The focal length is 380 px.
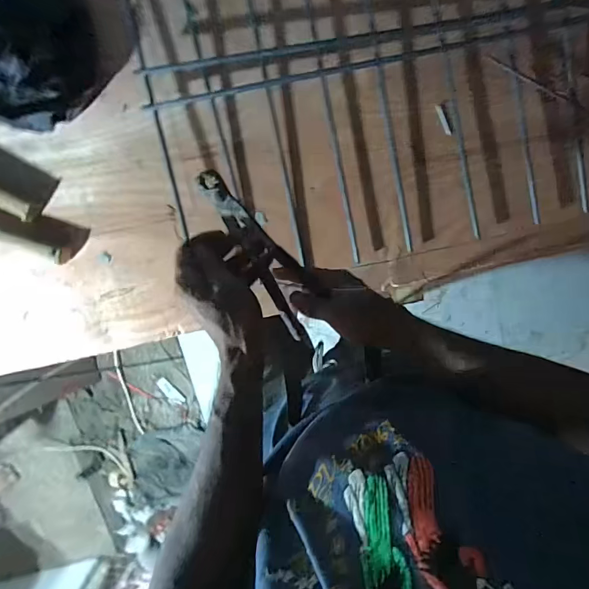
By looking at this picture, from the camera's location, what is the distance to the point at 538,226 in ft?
2.013

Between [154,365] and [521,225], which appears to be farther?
[154,365]

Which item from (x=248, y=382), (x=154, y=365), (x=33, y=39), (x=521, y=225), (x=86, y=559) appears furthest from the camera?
(x=86, y=559)

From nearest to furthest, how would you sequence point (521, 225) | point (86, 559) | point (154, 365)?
point (521, 225)
point (154, 365)
point (86, 559)

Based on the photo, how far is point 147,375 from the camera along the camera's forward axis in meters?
1.560

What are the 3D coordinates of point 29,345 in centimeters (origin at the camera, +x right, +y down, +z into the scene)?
(-43.0, 7.7, 71.1)

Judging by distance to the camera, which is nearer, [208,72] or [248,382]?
[248,382]

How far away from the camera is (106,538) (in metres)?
1.741

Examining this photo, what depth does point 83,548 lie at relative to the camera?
172.9cm

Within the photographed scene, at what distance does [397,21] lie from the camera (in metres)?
0.560

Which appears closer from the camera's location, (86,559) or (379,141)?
(379,141)

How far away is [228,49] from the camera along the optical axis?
1.967 ft

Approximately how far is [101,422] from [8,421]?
11.29 inches

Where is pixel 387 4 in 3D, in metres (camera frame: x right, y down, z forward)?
(0.148, -0.460, 0.555)

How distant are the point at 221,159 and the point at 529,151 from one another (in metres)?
0.514

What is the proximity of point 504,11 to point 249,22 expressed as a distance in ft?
1.355

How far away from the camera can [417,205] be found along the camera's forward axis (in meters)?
0.624

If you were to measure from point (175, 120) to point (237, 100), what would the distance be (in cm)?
10.2

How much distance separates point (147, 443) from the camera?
1.583 metres

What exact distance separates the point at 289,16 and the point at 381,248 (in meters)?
0.396

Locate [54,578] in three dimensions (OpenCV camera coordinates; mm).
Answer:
(-877, 1053, 1655)

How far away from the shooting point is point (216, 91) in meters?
0.605

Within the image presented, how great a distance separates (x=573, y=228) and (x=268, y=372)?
0.585 m
